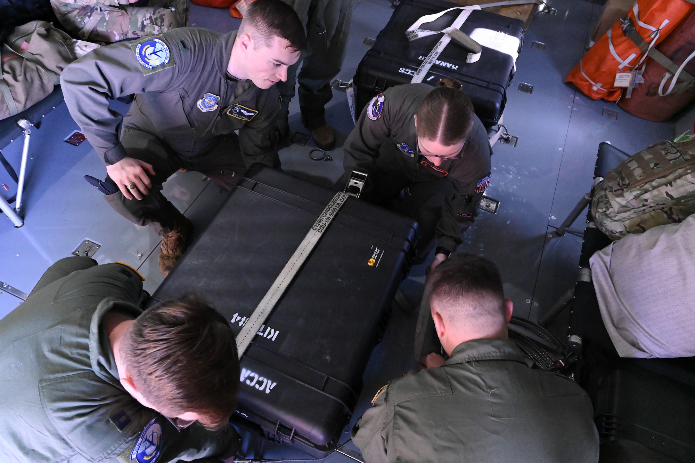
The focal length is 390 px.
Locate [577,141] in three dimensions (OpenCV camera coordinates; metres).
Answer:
(1.60, -0.62, 2.73)

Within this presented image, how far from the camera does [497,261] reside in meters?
2.18

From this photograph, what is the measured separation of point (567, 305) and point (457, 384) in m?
1.12

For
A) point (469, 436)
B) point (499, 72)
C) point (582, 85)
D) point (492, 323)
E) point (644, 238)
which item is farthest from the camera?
point (582, 85)

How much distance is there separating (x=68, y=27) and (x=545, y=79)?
10.6 feet

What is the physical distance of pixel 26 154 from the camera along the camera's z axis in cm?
201

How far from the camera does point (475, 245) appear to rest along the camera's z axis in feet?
7.30

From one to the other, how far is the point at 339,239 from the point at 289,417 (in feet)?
1.94

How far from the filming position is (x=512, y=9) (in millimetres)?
3145

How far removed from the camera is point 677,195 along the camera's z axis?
1.48m

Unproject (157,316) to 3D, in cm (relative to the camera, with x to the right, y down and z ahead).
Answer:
(-41, 18, 85)

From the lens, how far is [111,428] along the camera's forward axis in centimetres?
95

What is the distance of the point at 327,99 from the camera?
8.25 feet

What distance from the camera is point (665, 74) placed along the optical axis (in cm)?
261

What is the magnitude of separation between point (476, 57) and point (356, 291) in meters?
1.57

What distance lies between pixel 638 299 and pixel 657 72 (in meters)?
2.08

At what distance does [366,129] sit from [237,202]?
2.42ft

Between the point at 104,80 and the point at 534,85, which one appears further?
the point at 534,85

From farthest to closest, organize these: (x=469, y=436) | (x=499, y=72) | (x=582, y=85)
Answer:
1. (x=582, y=85)
2. (x=499, y=72)
3. (x=469, y=436)

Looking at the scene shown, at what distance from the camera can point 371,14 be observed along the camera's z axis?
11.1 feet

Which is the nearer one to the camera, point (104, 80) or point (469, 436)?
point (469, 436)

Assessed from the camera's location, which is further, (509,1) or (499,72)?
(509,1)

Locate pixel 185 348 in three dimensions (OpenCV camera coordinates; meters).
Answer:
(-0.34, 0.24, 0.82)
